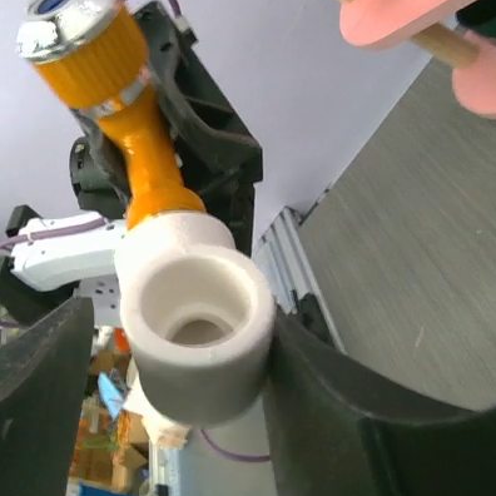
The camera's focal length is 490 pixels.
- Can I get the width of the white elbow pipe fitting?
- around 0.04 meters
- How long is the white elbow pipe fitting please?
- around 0.06 meters
